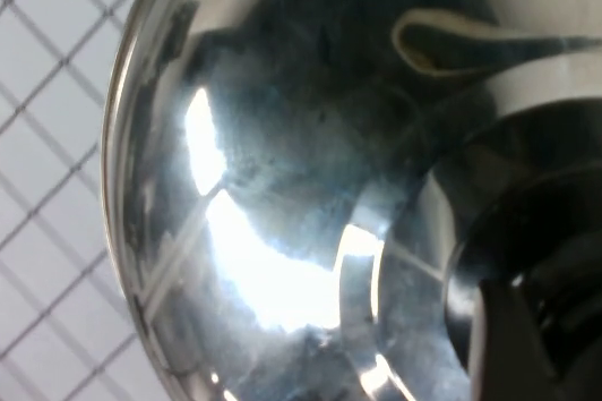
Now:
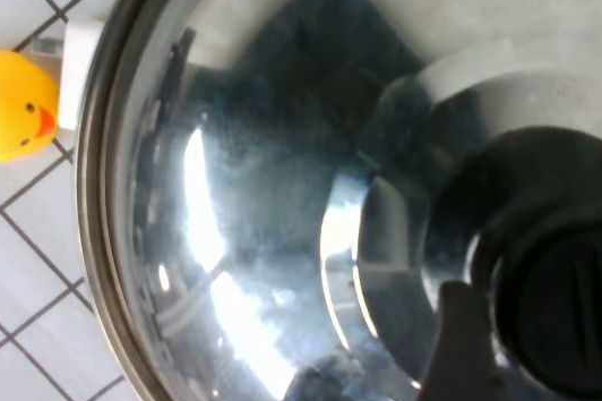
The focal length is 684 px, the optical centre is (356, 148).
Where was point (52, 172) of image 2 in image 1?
hidden
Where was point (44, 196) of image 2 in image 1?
hidden
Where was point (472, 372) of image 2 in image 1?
on the gripper
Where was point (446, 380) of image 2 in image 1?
on the gripper
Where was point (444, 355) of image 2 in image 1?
on the gripper
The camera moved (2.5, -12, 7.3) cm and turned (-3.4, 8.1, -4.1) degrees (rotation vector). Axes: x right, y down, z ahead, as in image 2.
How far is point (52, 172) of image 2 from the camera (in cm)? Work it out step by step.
In image 1: hidden, so can't triangulate
Depth by eye ≈ 37.6 cm
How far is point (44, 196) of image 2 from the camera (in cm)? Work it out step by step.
In image 1: hidden, so can't triangulate
Depth by eye ≈ 38.0 cm
